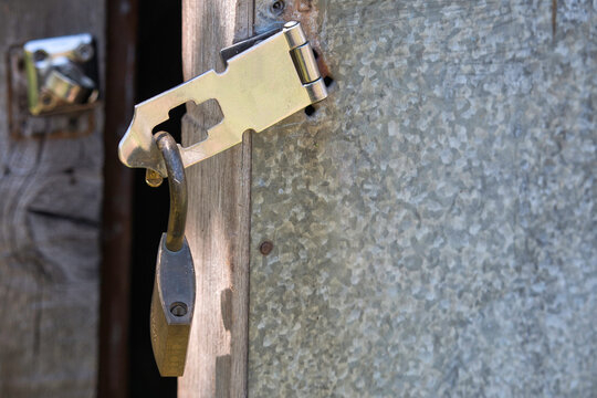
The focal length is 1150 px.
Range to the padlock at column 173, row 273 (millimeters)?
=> Maybe 443 mm.
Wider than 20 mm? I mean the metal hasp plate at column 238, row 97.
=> Yes
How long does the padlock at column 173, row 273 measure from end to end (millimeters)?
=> About 91 mm.
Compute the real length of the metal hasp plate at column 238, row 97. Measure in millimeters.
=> 84 mm end to end.
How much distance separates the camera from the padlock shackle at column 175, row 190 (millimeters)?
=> Close to 434 mm.
